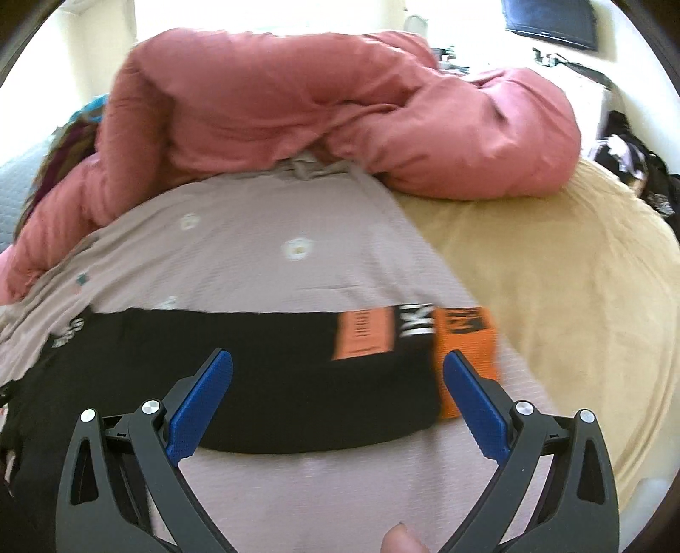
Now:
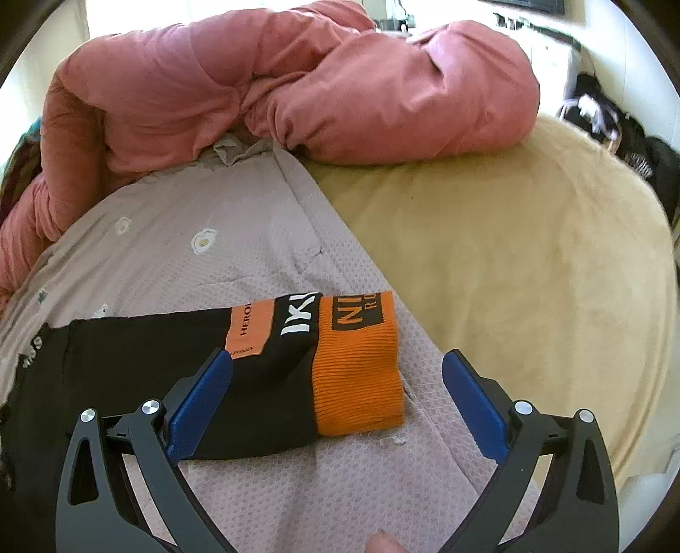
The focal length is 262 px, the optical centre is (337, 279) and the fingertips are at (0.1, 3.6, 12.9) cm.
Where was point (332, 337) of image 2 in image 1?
[447, 340]
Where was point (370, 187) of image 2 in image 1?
[448, 219]
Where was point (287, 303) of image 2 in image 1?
[398, 312]
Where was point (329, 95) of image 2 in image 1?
[423, 132]
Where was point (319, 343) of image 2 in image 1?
[437, 343]
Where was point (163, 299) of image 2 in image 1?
[255, 298]
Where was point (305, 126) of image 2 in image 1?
[399, 157]
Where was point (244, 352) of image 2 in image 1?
[366, 350]
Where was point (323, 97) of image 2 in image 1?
[417, 133]
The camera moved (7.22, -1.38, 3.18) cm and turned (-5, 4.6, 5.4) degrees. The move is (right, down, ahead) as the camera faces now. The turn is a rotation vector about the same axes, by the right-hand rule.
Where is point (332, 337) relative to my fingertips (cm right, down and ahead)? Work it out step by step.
In image 1: (447, 340)
Lens distortion: too large to triangulate
Depth ~ 14.6 cm
Right of the camera = (x - centre x) * depth / focal length = (332 - 337) * 14.6 / 262 = -0.3 cm
Down from the camera = (y - centre y) * depth / focal length = (337 - 279) * 14.6 / 262 = 3.2 cm
From the fingertips = (right, down, depth) - fingertips = (-0.3, 3.2, 14.6) - (0.1, 3.6, 12.9) = (-0.4, -0.4, 1.7) cm
Would closing now pinch that exact spot? no
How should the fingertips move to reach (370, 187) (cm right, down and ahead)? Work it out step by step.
In image 1: (448, 219)
Lens distortion: too large to triangulate
Depth ~ 27.9 cm
Right of the camera ~ 3.6 cm
Down from the camera ~ -10.3 cm
From the fingertips = (right, down, depth) - fingertips = (3.6, -10.3, 27.9) - (0.1, 3.6, 12.9) = (3.5, -13.9, 15.0) cm
Would closing now pinch that exact spot? no
